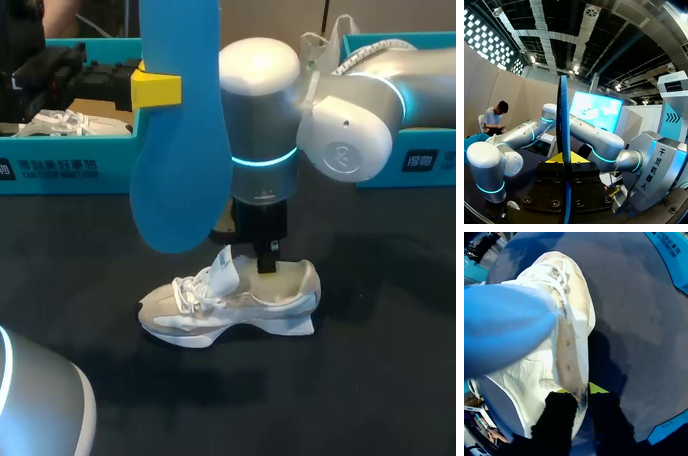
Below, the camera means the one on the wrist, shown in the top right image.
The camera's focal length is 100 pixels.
**camera to the surface at 530,90 distance pls**
2.48 metres

**For this image, is the camera closer to the surface at 557,92 or not, when compared with the surface at 635,90?**
yes

**camera distance: the surface at 628,136 less than the surface at 488,74?**
no

**Would the surface at 520,82 be farther from the viewpoint than the surface at 603,116?**
yes

**How far would I have to move to get from the surface at 520,82 to the surface at 628,136 in a straight line?**
3.43 metres

